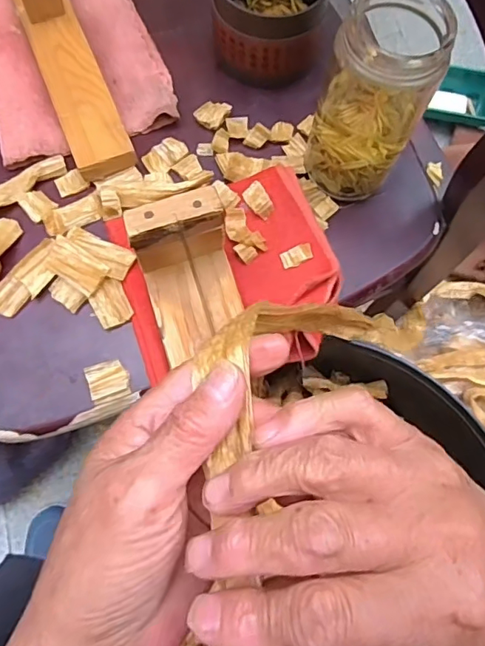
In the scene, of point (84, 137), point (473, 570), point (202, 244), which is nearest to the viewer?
point (473, 570)

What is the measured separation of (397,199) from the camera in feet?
1.34

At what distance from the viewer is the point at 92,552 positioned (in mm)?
200

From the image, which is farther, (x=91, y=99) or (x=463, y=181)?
(x=91, y=99)

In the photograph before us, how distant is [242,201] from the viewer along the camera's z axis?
38.5 cm

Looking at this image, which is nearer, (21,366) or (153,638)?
(153,638)

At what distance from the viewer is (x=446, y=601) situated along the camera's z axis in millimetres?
169

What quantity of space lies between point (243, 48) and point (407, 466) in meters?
0.34

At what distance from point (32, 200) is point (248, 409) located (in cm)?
26.4

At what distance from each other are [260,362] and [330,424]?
48 mm

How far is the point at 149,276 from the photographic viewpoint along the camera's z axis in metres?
0.36

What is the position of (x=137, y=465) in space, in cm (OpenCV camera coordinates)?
(-4.0, 5.3, 20.5)

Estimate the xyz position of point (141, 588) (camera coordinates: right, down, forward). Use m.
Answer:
(-0.036, 0.094, 0.200)

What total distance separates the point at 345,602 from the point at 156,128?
0.36 metres

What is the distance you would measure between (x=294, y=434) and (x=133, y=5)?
43.9 centimetres

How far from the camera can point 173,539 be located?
20.7 cm

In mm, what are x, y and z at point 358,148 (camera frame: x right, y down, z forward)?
(83, -124, 349)

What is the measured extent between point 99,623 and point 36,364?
20.6 centimetres

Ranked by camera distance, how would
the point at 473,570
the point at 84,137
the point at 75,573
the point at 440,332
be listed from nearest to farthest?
1. the point at 473,570
2. the point at 75,573
3. the point at 84,137
4. the point at 440,332

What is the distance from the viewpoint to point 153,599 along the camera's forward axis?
20.9 centimetres

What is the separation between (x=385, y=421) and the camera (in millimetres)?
206

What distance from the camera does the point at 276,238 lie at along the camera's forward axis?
0.38 meters
